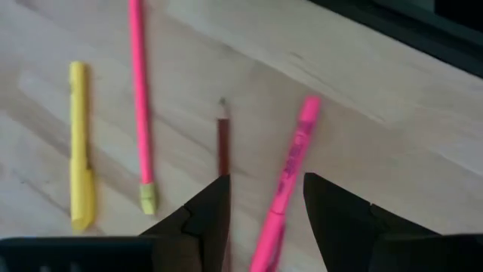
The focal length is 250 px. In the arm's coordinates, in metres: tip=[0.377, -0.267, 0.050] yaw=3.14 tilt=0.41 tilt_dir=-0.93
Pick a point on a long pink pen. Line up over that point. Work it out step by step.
Long pink pen: pixel (148, 192)
Spot straight below the gripper: (276, 169)
Error right in the picture ≈ -0.089 m
Error up in the picture ≈ -0.019 m
Picture right, in the arm's axes = (cos(yaw), sin(yaw)) = (cos(3.14), sin(3.14)) = (-1.000, 0.002)
Picture up, in the arm's axes = (-sin(yaw), cos(yaw)) = (-0.002, -1.000)
Move = error right × picture right + error up × picture up = -0.089 × (-1.000, 0.002) + (-0.019) × (-0.002, -1.000) = (0.089, 0.019) m
Target = tip + move = (0.377, -0.267) + (0.089, 0.019) = (0.466, -0.248) m
Length of the move = √(0.089² + 0.019²) = 0.091 m
Lined up before the move (within 0.02 m)? 0.091 ≥ 0.02, so no
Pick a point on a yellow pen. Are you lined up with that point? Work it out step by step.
Yellow pen: pixel (83, 199)
Spot straight below the gripper: (276, 169)
Error right in the picture ≈ -0.146 m
Error up in the picture ≈ -0.027 m
Picture right, in the arm's axes = (cos(yaw), sin(yaw)) = (cos(3.14), sin(3.14)) = (-1.000, 0.002)
Picture up, in the arm's axes = (-sin(yaw), cos(yaw)) = (-0.002, -1.000)
Move = error right × picture right + error up × picture up = -0.146 × (-1.000, 0.002) + (-0.027) × (-0.002, -1.000) = (0.146, 0.027) m
Target = tip + move = (0.377, -0.267) + (0.146, 0.027) = (0.523, -0.240) m
Length of the move = √(0.146² + 0.027²) = 0.148 m
Lined up (within 0.02 m)? 0.148 ≥ 0.02, so no
